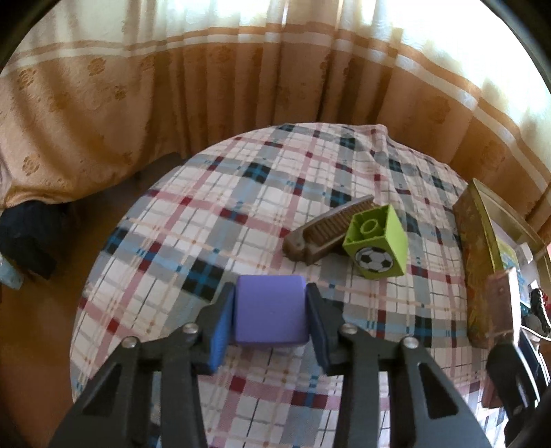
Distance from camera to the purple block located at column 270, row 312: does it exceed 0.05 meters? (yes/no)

yes

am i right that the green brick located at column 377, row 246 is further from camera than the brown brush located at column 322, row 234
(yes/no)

no

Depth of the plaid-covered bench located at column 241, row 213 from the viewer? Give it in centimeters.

15.8 centimeters or so.

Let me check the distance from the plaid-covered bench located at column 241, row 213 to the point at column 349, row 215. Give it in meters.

0.082 meters or so.

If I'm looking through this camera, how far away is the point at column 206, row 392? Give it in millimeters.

I'd say 86 millimeters.

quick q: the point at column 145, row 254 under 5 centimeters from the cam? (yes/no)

no

